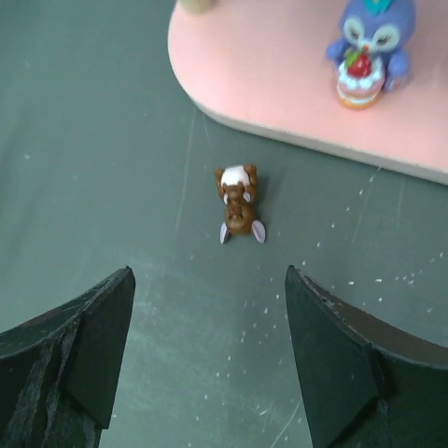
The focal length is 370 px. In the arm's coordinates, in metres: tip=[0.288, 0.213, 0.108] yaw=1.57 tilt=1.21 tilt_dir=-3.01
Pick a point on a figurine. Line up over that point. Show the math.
Figurine: at (236, 181)
Going straight down, the gripper lands at: (259, 303)
Gap right in the image ≈ -0.006 m
Gap up in the image ≈ 0.073 m
Image right, in the arm's axes = (cos(yaw), sin(yaw)) = (cos(1.57), sin(1.57)) = (0.001, 1.000)
Image up, in the arm's axes = (-sin(yaw), cos(yaw)) = (-1.000, 0.001)
Move = gap right × image right + gap up × image up = -0.006 × (0.001, 1.000) + 0.073 × (-1.000, 0.001) = (-0.073, -0.006) m
Goal = tip + move = (0.288, 0.213) + (-0.073, -0.006) = (0.215, 0.207) m
Length of the move = √((-0.073)² + (-0.006)²) = 0.073 m
Lined up to begin with (within 0.02 m)? 0.073 ≥ 0.02, so no
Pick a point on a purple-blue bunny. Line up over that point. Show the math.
Purple-blue bunny: at (378, 27)
Going straight down, the gripper lands at: (259, 303)
Gap right in the image ≈ 0.081 m
Gap up in the image ≈ 0.121 m
Image right, in the arm's axes = (cos(yaw), sin(yaw)) = (cos(1.57), sin(1.57)) = (0.001, 1.000)
Image up, in the arm's axes = (-sin(yaw), cos(yaw)) = (-1.000, 0.001)
Move = gap right × image right + gap up × image up = 0.081 × (0.001, 1.000) + 0.121 × (-1.000, 0.001) = (-0.121, 0.081) m
Goal = tip + move = (0.288, 0.213) + (-0.121, 0.081) = (0.167, 0.294) m
Length of the move = √((-0.121)² + 0.081²) = 0.146 m
Lined up to begin with (within 0.02 m)? 0.146 ≥ 0.02, so no
